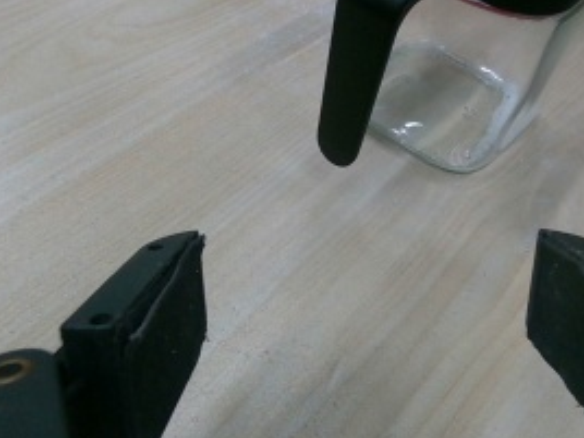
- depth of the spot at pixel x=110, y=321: 7 cm.
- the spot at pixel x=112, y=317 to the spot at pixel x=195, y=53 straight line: 17 cm.
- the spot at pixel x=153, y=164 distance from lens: 17 cm.
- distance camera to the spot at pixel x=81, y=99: 19 cm.
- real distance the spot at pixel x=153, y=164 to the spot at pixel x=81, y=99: 5 cm.
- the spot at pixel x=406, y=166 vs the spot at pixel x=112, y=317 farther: The spot at pixel x=406, y=166.
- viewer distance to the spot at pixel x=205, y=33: 22 cm.
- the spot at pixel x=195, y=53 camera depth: 21 cm.
